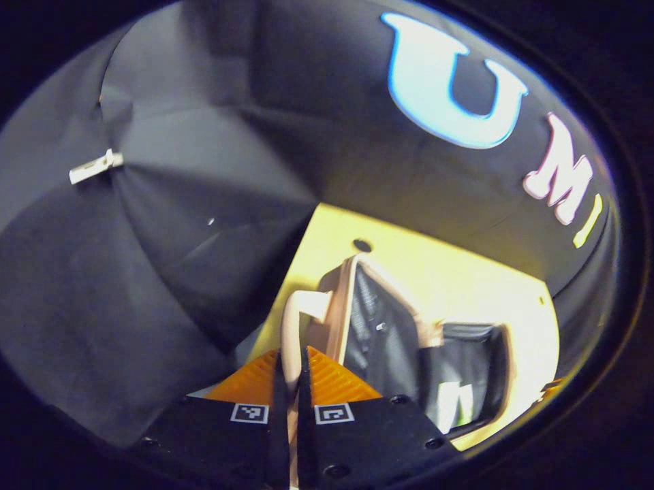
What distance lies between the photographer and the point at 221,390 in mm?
70

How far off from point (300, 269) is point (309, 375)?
1.150ft

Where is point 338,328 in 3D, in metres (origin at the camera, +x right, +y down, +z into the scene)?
(0.012, 0.081, 0.176)

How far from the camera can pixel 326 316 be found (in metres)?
0.20

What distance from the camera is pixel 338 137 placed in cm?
42.2

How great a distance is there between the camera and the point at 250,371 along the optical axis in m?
0.09

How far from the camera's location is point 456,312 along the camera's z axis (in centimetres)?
42.0

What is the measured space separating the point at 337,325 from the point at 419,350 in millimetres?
221

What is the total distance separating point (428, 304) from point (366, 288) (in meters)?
0.23

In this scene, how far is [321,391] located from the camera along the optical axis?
0.08m

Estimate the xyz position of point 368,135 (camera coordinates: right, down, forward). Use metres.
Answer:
(0.095, -0.259, 0.398)

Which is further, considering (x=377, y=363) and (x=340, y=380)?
(x=377, y=363)

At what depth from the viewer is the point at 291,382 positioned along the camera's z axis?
9.3 centimetres

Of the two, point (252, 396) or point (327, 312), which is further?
point (327, 312)

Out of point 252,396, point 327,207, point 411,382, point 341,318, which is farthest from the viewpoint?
point 327,207

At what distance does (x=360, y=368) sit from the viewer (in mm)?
255

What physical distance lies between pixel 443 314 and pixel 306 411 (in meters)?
0.45

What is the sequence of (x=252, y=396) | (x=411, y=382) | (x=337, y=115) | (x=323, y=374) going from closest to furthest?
(x=252, y=396) < (x=323, y=374) < (x=411, y=382) < (x=337, y=115)

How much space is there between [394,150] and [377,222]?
0.27 meters

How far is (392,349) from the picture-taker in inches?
11.43

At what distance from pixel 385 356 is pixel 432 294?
0.776 ft

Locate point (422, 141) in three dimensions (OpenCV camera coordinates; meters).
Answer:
(0.203, -0.234, 0.368)

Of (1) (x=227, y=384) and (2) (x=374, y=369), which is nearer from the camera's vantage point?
(1) (x=227, y=384)
